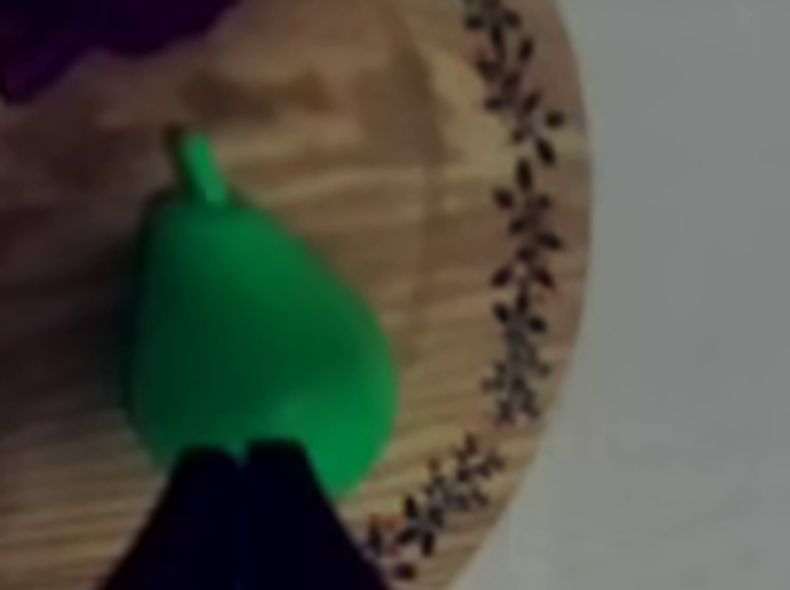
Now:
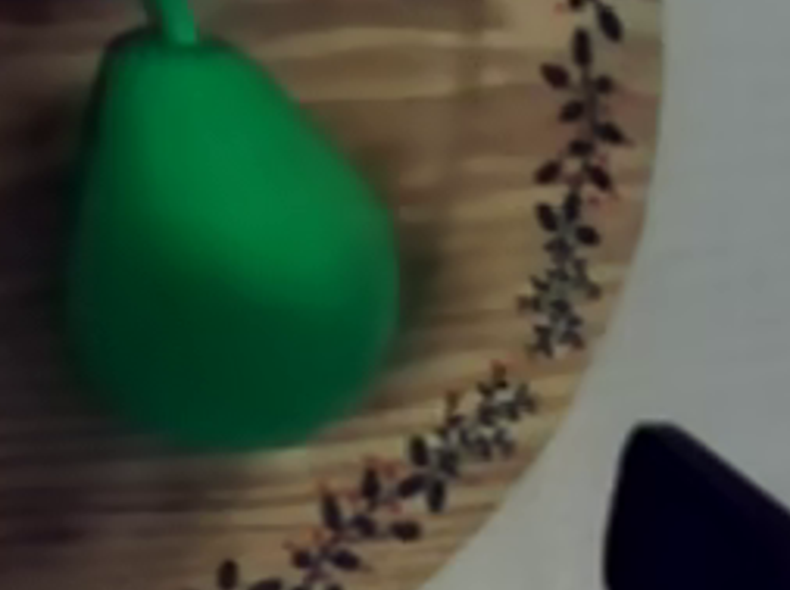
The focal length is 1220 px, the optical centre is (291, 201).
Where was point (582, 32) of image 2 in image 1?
[523, 161]
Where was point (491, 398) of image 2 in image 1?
[466, 461]
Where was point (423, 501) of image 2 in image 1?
[417, 547]
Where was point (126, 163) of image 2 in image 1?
[176, 304]
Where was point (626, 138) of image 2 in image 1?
[563, 244]
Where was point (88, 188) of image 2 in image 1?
[145, 323]
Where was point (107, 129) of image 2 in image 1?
[157, 276]
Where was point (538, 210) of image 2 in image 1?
[495, 308]
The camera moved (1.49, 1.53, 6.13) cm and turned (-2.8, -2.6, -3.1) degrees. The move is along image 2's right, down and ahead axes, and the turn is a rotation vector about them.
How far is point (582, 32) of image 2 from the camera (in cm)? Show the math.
In image 1: (523, 161)
Lens distortion: too large to triangulate
Depth by eye ≈ 27.3 cm
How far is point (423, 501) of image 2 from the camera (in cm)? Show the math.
In image 1: (417, 547)
Lens distortion: too large to triangulate
Depth by eye ≈ 26.5 cm
